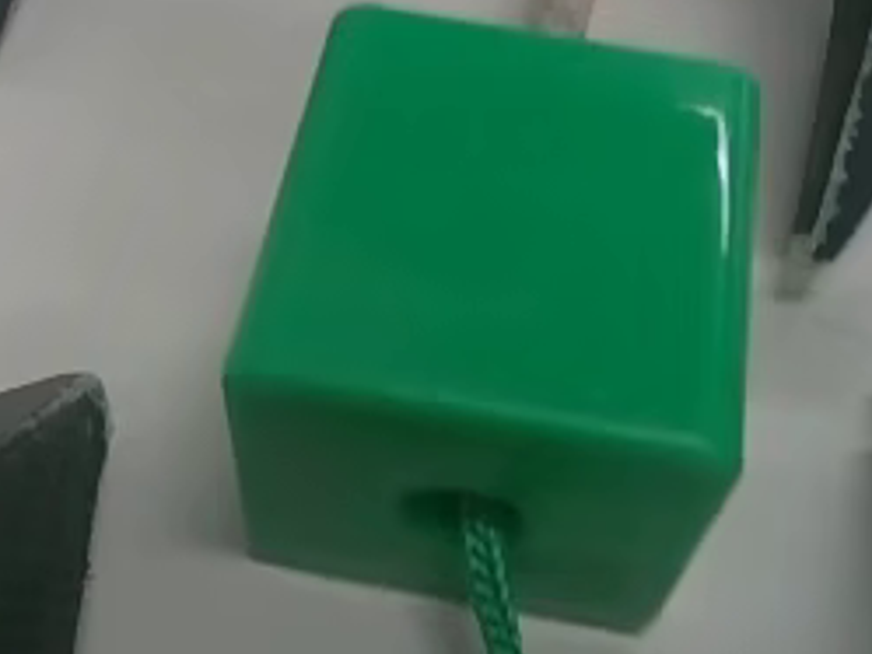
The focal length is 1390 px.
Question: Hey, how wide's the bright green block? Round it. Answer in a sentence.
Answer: I'd say 3 cm.

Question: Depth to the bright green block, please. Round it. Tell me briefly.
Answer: Estimated at 8 cm.

